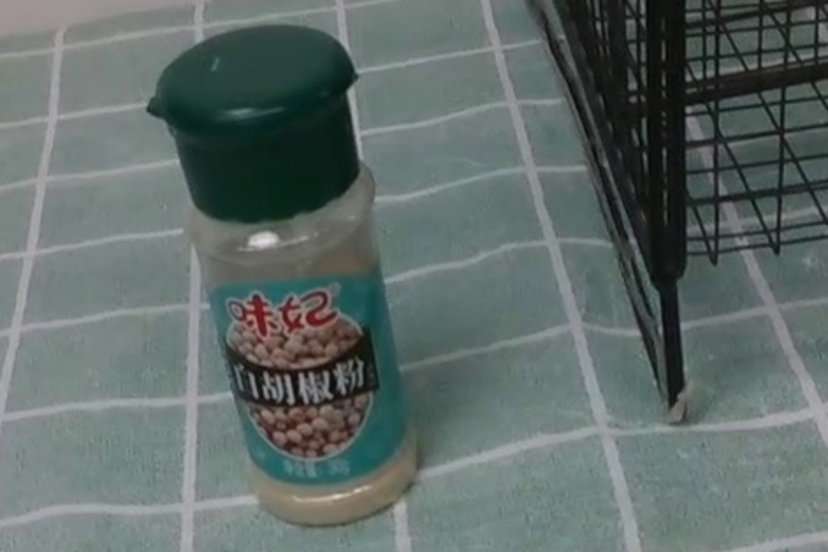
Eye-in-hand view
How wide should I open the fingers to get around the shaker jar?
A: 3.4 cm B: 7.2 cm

A

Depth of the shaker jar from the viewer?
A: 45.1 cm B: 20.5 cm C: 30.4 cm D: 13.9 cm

C

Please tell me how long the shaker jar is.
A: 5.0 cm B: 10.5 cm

B

